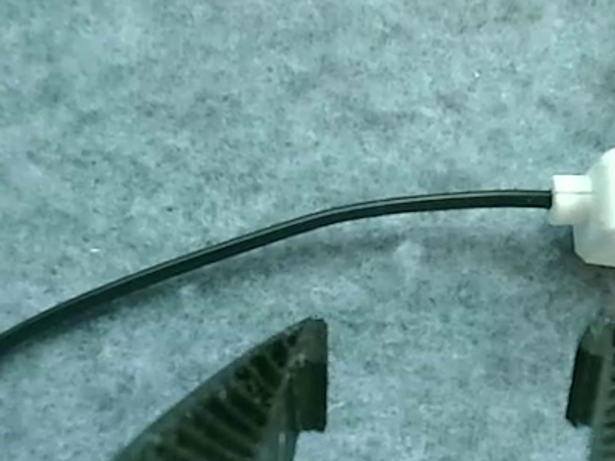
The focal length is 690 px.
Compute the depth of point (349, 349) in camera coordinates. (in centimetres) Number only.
14.7
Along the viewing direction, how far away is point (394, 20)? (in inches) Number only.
6.3
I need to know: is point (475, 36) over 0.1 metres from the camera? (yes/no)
yes
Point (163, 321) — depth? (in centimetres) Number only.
15.0
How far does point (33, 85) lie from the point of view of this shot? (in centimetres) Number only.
16.1
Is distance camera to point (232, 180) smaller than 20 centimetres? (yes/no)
yes
